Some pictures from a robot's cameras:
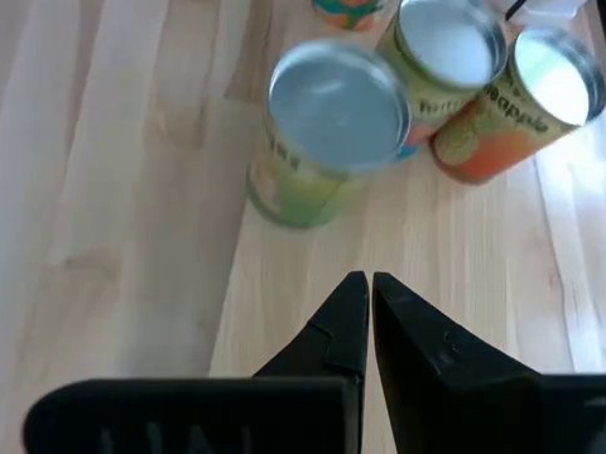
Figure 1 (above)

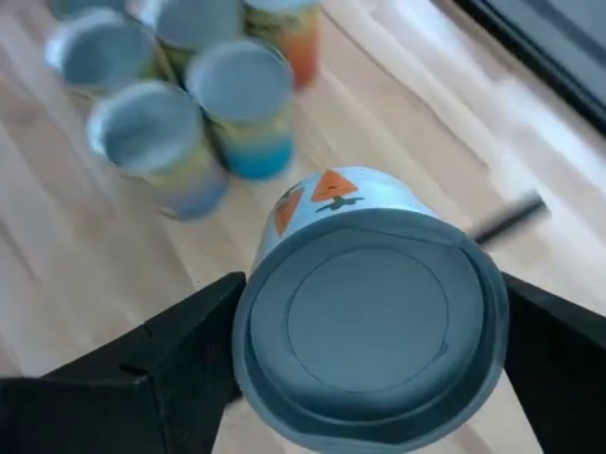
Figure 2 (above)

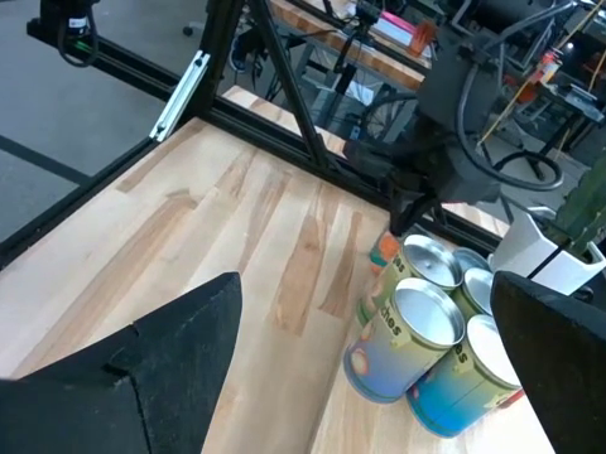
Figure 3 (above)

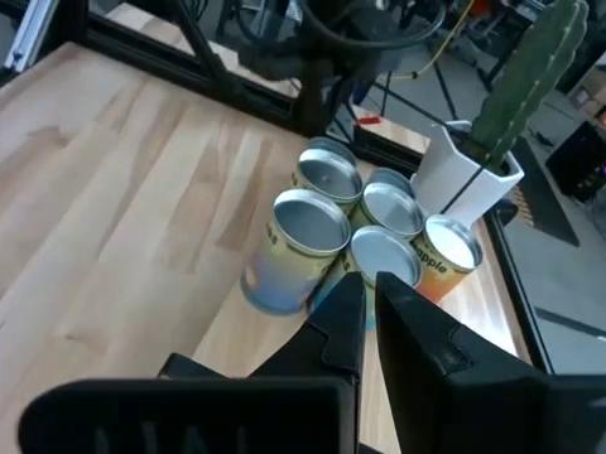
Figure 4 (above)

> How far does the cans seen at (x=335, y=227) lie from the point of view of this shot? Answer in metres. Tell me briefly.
Close to 0.337 m.
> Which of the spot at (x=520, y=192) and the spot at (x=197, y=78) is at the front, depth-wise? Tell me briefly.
The spot at (x=197, y=78) is closest.
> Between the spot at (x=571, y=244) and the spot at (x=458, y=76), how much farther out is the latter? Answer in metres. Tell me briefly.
The spot at (x=458, y=76) is 1.377 m farther back.
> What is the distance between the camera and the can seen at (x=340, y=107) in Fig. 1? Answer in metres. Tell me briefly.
Roughly 0.186 m.
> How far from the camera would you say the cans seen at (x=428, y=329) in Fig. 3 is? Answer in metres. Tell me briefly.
Approximately 0.320 m.
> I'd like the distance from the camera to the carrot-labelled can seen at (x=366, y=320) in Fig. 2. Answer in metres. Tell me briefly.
0.095 m or so.
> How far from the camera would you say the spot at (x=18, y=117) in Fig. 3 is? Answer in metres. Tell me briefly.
Estimated at 1.838 m.
